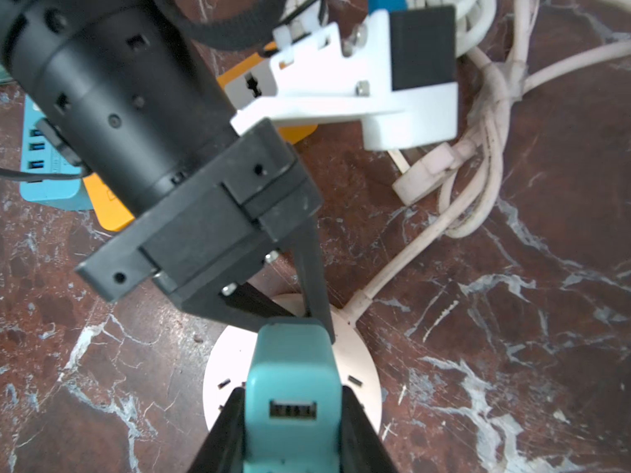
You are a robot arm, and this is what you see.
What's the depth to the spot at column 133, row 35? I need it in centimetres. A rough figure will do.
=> 8 centimeters
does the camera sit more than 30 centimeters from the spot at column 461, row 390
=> No
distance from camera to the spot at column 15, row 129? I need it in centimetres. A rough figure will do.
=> 21 centimeters
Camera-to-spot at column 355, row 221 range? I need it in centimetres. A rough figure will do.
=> 19 centimeters
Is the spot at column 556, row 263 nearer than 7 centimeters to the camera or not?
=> No
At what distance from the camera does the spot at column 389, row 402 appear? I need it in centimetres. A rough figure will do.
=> 18 centimeters
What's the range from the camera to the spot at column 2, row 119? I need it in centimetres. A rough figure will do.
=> 22 centimeters
